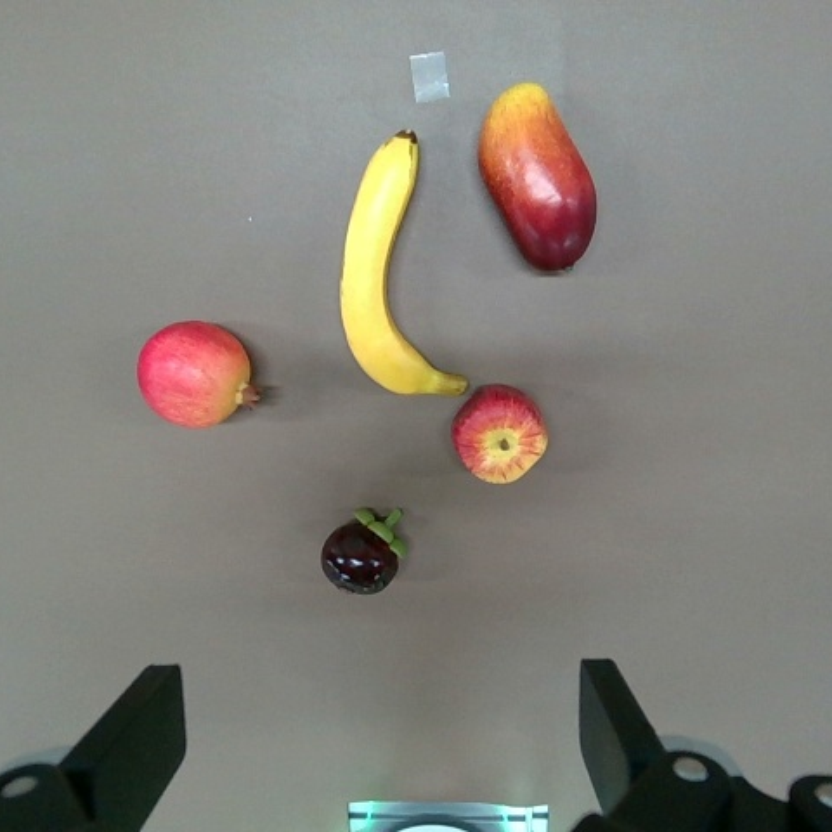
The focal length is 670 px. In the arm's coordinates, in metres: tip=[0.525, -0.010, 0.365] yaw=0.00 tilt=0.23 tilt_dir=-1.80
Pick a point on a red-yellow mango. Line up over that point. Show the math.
Red-yellow mango: at (536, 177)
Where the gripper would land: (439, 356)
Offset right in the image ≈ 0.066 m
Offset up in the image ≈ 0.127 m
Image right, in the arm's axes = (cos(yaw), sin(yaw)) = (cos(0.00), sin(0.00)) = (1.000, 0.000)
Image up, in the arm's axes = (-sin(yaw), cos(yaw)) = (0.000, 1.000)
Move = offset right * image right + offset up * image up = 0.066 * (1.000, 0.000) + 0.127 * (0.000, 1.000) = (0.066, 0.127) m
New position = tip + move = (0.525, -0.010) + (0.066, 0.127) = (0.591, 0.117) m
Length of the move = sqrt(0.066^2 + 0.127^2) = 0.143 m
Already lined up (within 0.02 m)? 0.143 >= 0.02, so no
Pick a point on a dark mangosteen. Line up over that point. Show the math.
Dark mangosteen: at (363, 555)
Where the gripper would land: (439, 356)
Offset right in the image ≈ -0.059 m
Offset up in the image ≈ -0.145 m
Image right, in the arm's axes = (cos(yaw), sin(yaw)) = (cos(0.00), sin(0.00)) = (1.000, 0.000)
Image up, in the arm's axes = (-sin(yaw), cos(yaw)) = (0.000, 1.000)
Move = offset right * image right + offset up * image up = -0.059 * (1.000, 0.000) + (-0.145) * (0.000, 1.000) = (-0.059, -0.145) m
New position = tip + move = (0.525, -0.010) + (-0.059, -0.145) = (0.466, -0.155) m
Length of the move = sqrt((-0.059)^2 + (-0.145)^2) = 0.157 m
Already lined up (within 0.02 m)? 0.157 >= 0.02, so no
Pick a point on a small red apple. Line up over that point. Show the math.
Small red apple: at (500, 435)
Where the gripper would land: (439, 356)
Offset right in the image ≈ 0.044 m
Offset up in the image ≈ -0.043 m
Image right, in the arm's axes = (cos(yaw), sin(yaw)) = (cos(0.00), sin(0.00)) = (1.000, 0.000)
Image up, in the arm's axes = (-sin(yaw), cos(yaw)) = (0.000, 1.000)
Move = offset right * image right + offset up * image up = 0.044 * (1.000, 0.000) + (-0.043) * (0.000, 1.000) = (0.044, -0.043) m
New position = tip + move = (0.525, -0.010) + (0.044, -0.043) = (0.569, -0.053) m
Length of the move = sqrt(0.044^2 + (-0.043)^2) = 0.062 m
Already lined up (within 0.02 m)? 0.062 >= 0.02, so no
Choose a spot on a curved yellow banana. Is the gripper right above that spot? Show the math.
Curved yellow banana: at (377, 279)
Where the gripper would land: (439, 356)
Offset right in the image ≈ -0.041 m
Offset up in the image ≈ 0.063 m
Image right, in the arm's axes = (cos(yaw), sin(yaw)) = (cos(0.00), sin(0.00)) = (1.000, 0.000)
Image up, in the arm's axes = (-sin(yaw), cos(yaw)) = (0.000, 1.000)
Move = offset right * image right + offset up * image up = -0.041 * (1.000, 0.000) + 0.063 * (0.000, 1.000) = (-0.041, 0.063) m
New position = tip + move = (0.525, -0.010) + (-0.041, 0.063) = (0.484, 0.053) m
Length of the move = sqrt((-0.041)^2 + 0.063^2) = 0.075 m
Lined up (within 0.02 m)? 0.075 >= 0.02, so no
